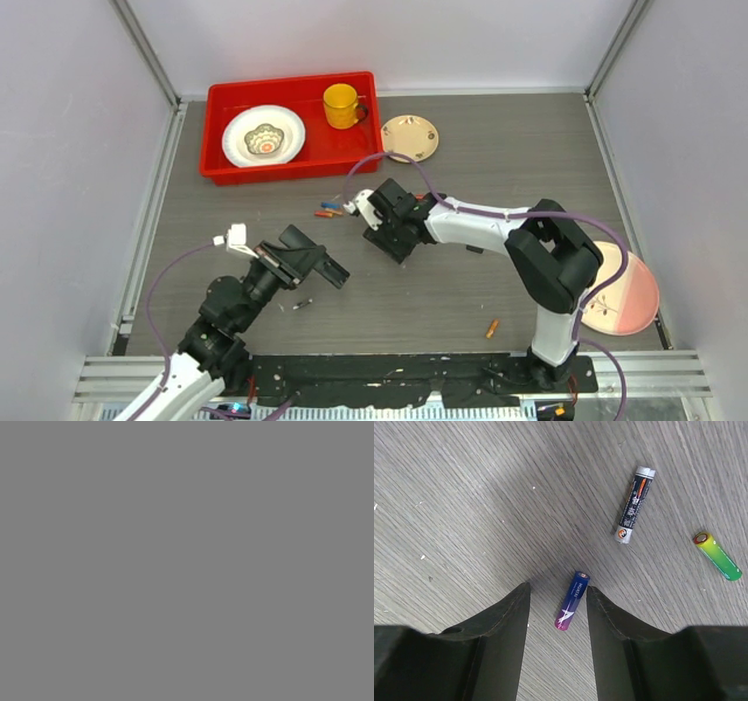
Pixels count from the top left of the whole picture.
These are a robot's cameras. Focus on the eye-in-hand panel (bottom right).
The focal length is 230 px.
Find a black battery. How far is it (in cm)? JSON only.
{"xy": [635, 504], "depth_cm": 12.3}
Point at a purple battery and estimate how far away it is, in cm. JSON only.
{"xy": [572, 608], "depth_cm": 15.5}
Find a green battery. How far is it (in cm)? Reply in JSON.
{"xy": [718, 557], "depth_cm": 14.4}
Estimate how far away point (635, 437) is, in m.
0.118
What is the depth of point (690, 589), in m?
0.165
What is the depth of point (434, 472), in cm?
11.6
